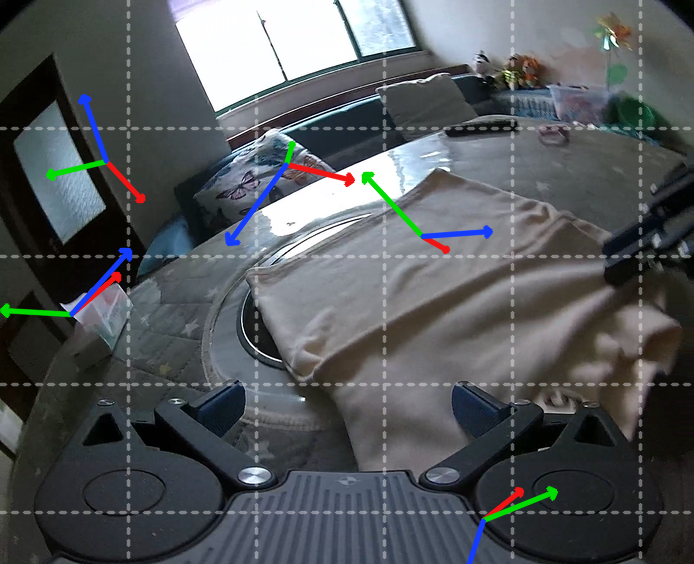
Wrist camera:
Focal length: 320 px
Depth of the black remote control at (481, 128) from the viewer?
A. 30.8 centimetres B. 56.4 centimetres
B
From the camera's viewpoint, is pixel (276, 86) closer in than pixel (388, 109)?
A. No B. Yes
A
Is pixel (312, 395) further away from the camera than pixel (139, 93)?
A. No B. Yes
A
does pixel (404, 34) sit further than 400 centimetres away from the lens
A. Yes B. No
B
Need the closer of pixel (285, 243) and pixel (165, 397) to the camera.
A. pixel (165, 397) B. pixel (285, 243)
A
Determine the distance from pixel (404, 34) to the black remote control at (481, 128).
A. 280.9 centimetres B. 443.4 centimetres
A
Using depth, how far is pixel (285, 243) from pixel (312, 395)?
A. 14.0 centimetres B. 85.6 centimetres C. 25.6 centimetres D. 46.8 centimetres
C
